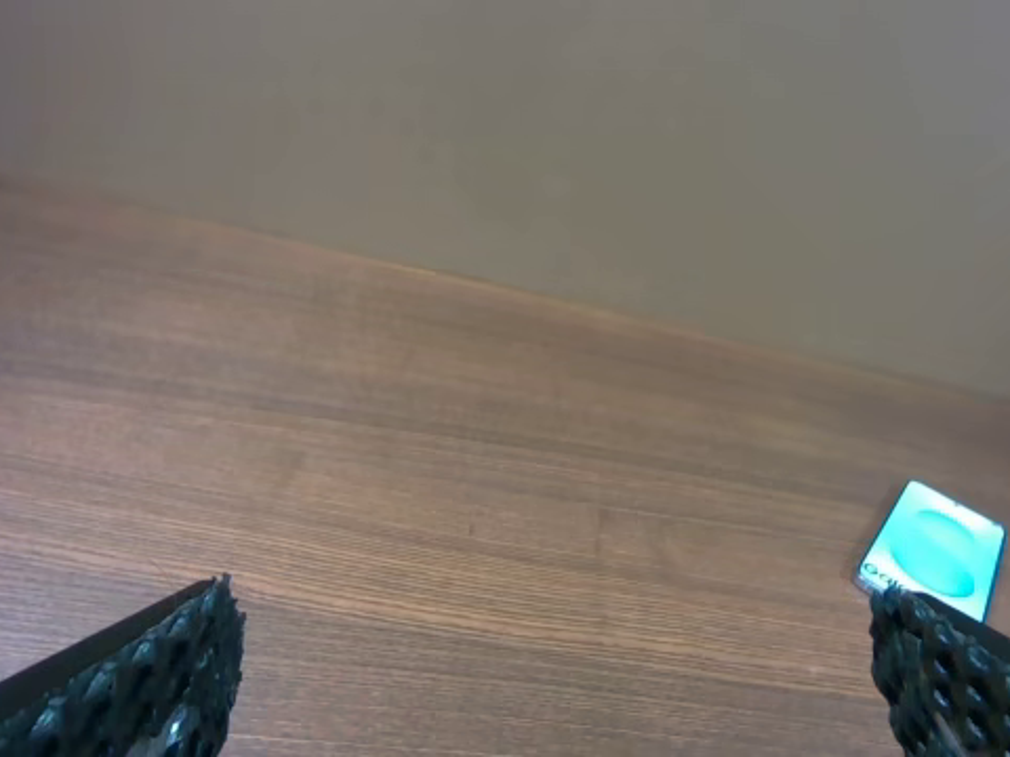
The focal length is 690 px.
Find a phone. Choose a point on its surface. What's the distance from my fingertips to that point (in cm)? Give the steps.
Where the fingertips would meet: at (564, 623), depth: about 9.5 cm
Phone: at (937, 547), depth: about 43.4 cm
Ahead = object depth - fingertip depth = 43.4 - 9.5 = 33.9 cm
Right of the fingertips: about 23.5 cm
Down from the fingertips: about 7.3 cm
Straight-line distance = sqrt(ahead^2 + right^2 + down^2) = sqrt(33.9^2 + 23.5^2 + 7.3^2) = 41.9 cm
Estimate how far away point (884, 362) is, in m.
0.690
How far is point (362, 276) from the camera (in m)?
0.585
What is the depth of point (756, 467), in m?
0.475
